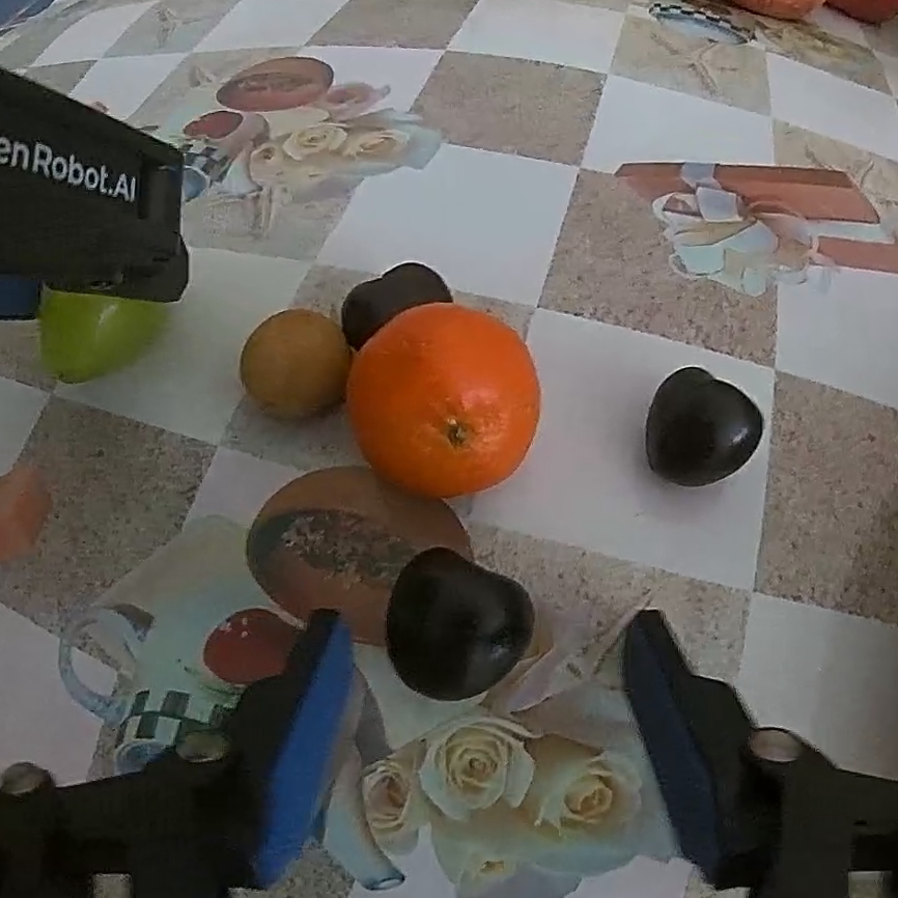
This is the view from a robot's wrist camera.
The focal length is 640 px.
> Of the orange seen at 441,392 and the brown fruit seen at 297,360, which is smaller once you account for perspective?
The brown fruit.
> With the orange seen at 441,392 as the goal, is the required motion of the green fruit seen at 89,331 to the left or to the right in the image?
Right.
> Which way must the brown fruit seen at 297,360 move to be centred horizontally in the photo, right or left?
Right.
